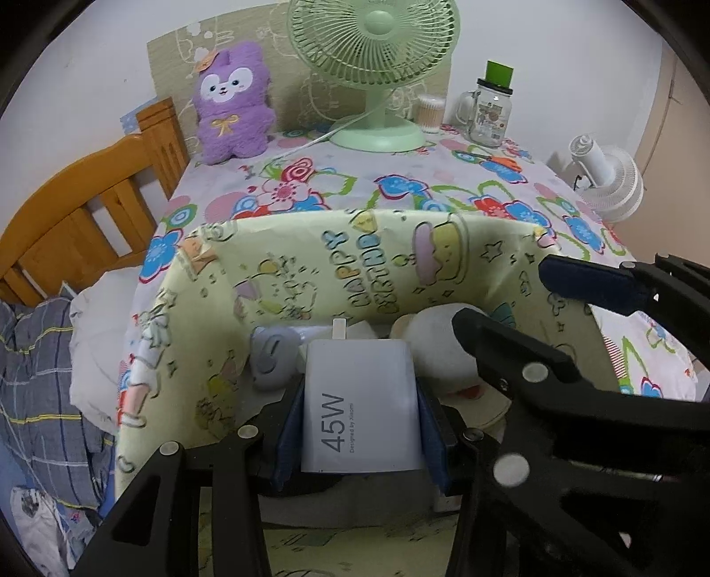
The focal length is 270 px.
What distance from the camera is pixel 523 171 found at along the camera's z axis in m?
0.380

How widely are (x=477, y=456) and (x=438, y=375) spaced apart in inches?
2.43

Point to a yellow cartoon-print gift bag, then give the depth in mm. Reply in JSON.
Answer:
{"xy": [355, 262], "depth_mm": 137}

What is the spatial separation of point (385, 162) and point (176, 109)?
1.369 feet

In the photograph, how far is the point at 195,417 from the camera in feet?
0.326

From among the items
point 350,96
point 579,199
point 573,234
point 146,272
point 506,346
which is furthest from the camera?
point 350,96

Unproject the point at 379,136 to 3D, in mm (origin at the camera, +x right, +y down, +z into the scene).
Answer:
(34, -272, 366)

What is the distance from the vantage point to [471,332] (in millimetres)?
93

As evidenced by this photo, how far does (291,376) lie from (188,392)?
70 millimetres

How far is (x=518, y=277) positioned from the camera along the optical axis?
0.468ft

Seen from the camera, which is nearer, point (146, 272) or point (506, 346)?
point (506, 346)

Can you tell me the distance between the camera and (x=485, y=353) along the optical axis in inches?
3.09

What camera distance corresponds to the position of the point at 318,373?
0.105 meters

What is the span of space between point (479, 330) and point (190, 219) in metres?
0.337

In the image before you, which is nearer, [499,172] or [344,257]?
[344,257]

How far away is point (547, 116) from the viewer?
0.488 m

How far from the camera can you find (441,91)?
434 mm

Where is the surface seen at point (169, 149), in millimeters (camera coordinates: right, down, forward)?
(-348, -298, 349)
